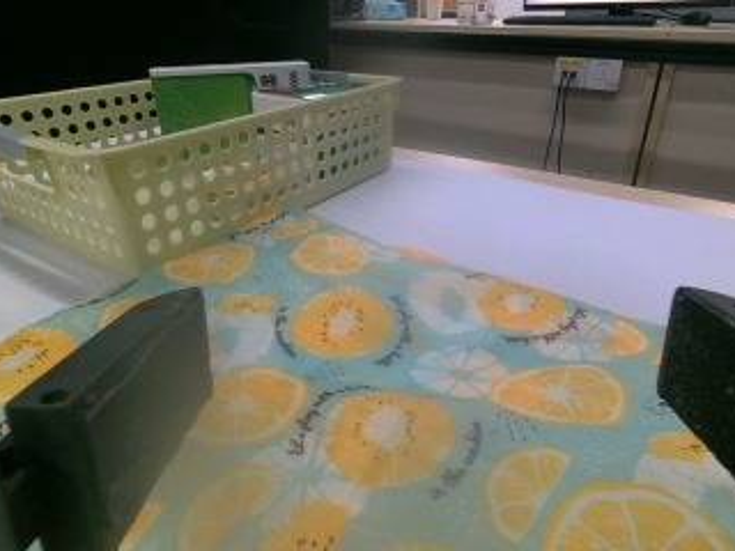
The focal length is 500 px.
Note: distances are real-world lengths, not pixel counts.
Query: Measure pixel column 382, row 529 to pixel column 501, row 104, straight line.
Result: 1.533 meters.
Query: What's the range from the camera to pixel column 460, row 368?
Result: 0.219 meters.
Query: Which is closer to where the photo was taken from, pixel column 145, row 441 or pixel column 382, row 529?
Result: Pixel column 145, row 441.
Query: Tell me the distance between the camera and pixel column 109, row 469.
Result: 0.065 meters.
Query: Depth of pixel column 635, row 373 from the viewer?
Result: 0.210 meters.
Query: what depth is pixel column 178, row 159 at
Result: 0.288 meters.
